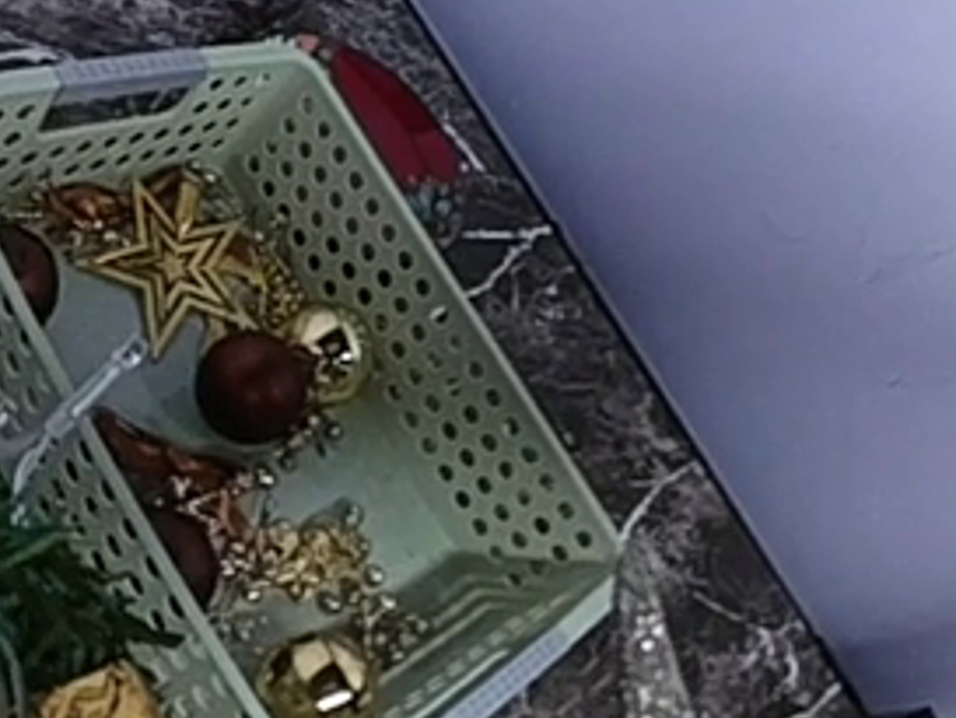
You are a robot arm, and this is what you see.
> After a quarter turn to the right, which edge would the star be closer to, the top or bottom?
top
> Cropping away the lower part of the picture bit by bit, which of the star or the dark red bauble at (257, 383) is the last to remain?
the star
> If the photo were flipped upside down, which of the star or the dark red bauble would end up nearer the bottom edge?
the star
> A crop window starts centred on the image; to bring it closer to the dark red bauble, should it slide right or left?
left
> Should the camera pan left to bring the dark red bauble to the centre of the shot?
yes
